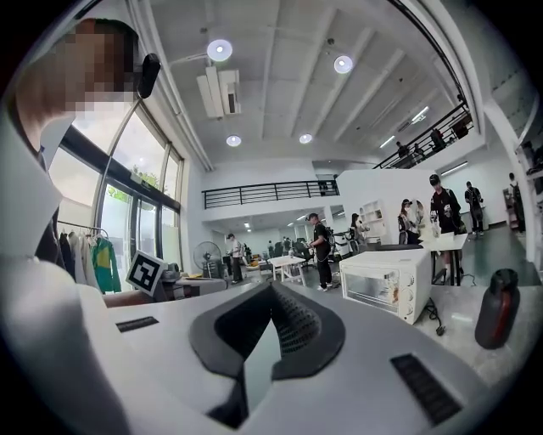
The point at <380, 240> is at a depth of 3.30 meters.
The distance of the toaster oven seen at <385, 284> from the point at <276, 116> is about 6.00 meters.
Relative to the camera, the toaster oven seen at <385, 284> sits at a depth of 0.59 meters.
